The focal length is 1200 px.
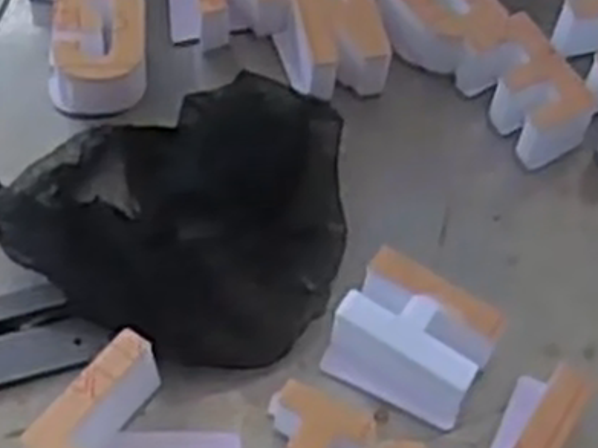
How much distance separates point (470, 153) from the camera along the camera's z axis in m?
0.80

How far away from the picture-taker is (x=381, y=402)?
0.69m

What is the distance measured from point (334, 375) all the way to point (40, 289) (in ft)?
0.58

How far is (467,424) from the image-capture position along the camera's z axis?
0.70m

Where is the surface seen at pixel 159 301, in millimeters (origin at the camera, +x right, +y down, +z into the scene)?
(-82, 46, 709)

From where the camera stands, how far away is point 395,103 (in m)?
0.82

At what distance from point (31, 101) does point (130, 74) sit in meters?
0.08

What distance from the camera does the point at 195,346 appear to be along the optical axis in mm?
704

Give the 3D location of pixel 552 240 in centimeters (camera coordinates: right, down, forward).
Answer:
(16.0, 1.0, 76.0)

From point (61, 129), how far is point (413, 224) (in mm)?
238

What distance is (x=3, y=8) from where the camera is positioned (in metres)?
0.83

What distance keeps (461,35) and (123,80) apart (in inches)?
8.73

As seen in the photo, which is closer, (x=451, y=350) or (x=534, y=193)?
(x=451, y=350)

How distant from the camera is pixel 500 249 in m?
0.75

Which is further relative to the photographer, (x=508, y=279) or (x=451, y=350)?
(x=508, y=279)

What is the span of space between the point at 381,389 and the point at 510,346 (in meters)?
0.09

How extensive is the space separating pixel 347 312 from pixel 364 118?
0.600 ft

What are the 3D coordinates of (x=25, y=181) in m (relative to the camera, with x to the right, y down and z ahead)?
(-0.168, -0.026, 0.739)

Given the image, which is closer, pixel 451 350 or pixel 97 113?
pixel 451 350

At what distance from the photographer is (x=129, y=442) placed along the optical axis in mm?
675

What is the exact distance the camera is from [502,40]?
78.1 cm
